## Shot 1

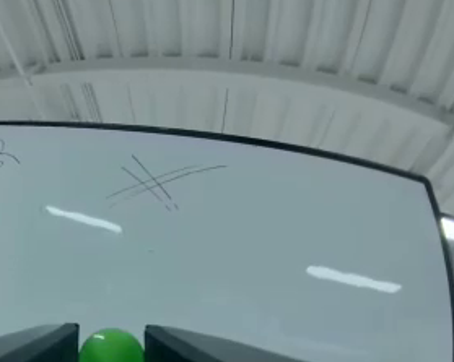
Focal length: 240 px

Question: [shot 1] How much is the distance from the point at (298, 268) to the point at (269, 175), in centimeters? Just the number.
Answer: 18.2

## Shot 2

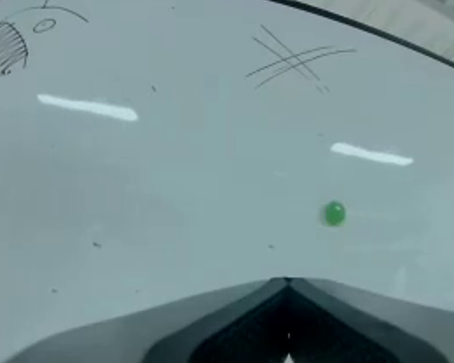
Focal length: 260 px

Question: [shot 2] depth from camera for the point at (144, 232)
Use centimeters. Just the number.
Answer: 30.3

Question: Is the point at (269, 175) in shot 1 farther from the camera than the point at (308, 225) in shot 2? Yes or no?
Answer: yes

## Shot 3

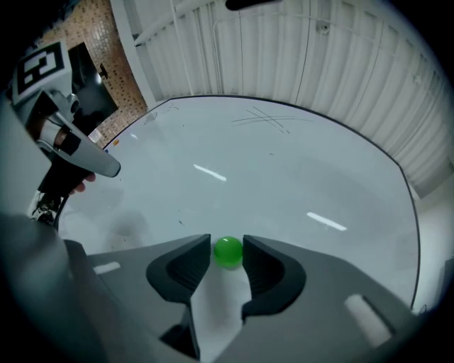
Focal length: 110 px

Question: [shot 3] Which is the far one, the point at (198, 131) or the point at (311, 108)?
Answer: point at (311, 108)

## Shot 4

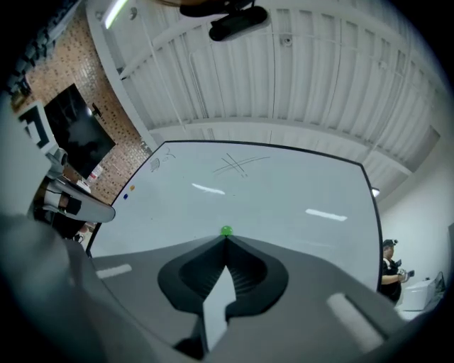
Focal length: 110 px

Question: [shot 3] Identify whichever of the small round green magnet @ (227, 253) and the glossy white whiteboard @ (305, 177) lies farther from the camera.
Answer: glossy white whiteboard

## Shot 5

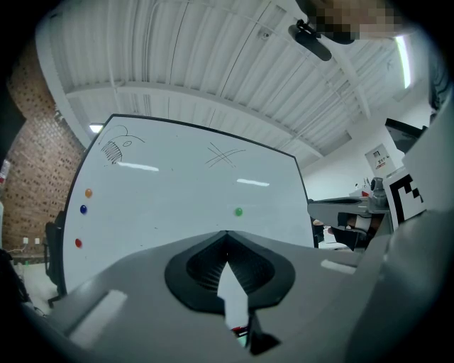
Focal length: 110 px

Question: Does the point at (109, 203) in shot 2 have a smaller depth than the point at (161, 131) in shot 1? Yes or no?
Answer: yes

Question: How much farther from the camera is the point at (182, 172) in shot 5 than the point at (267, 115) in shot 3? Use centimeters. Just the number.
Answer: 12.4

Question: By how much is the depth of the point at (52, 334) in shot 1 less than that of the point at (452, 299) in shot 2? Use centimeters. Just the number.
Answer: 24.1

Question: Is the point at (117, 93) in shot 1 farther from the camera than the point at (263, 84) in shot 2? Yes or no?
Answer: yes

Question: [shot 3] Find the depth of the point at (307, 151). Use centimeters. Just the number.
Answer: 17.4

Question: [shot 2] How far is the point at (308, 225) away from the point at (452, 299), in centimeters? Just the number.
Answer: 28.4

